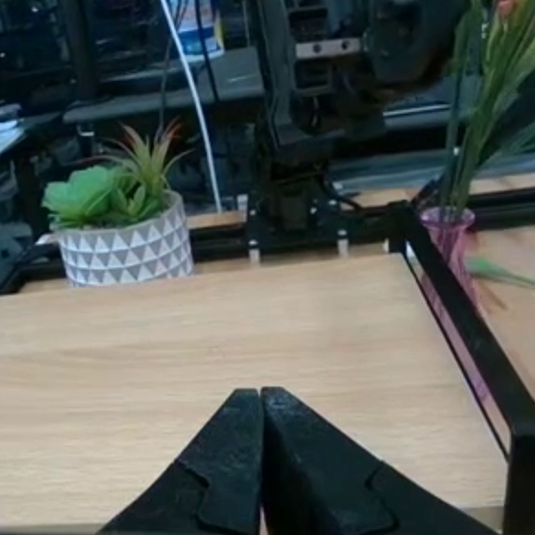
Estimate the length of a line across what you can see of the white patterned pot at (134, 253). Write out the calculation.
Physical size ≈ 12.6 cm
Edge pixels: (60, 251), (187, 232)
Apparent size = sqrt((187 - 60)^2 + (251 - 232)^2) = 128 px
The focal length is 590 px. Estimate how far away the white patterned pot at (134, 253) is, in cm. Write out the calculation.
Distance from the camera = focal length * physical size / apparent size = 590 * 12.6 / 128 = 58.1 cm
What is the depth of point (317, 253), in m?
0.731
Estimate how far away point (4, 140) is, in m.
2.014
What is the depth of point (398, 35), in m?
0.394
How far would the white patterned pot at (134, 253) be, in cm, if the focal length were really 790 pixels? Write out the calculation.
Distance from the camera = focal length * physical size / apparent size = 790 * 12.6 / 128 = 77.8 cm
